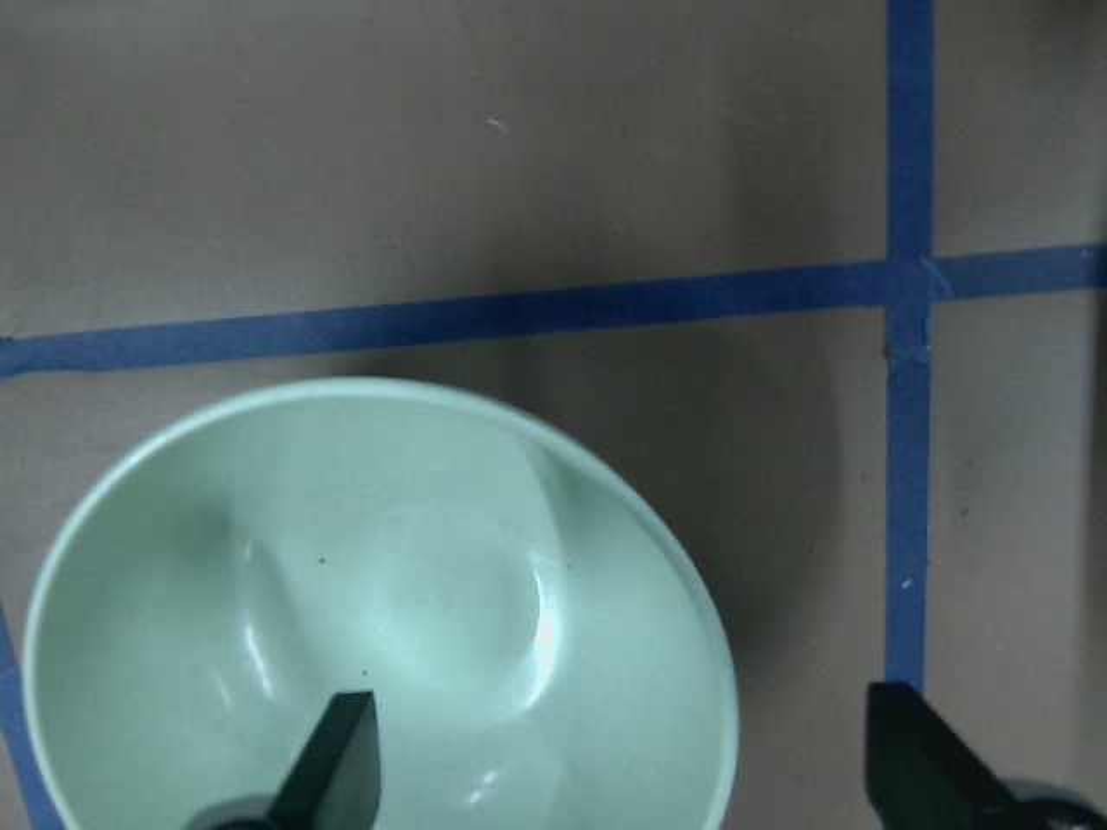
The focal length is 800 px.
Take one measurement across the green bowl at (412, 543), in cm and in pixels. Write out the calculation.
Physical span ≈ 12.3 cm
Opposite edges: (33, 604), (711, 604)
Span in pixels = 711 - 33 = 678 px
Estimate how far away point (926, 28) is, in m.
0.167
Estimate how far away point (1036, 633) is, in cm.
19.8
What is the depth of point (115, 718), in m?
0.166
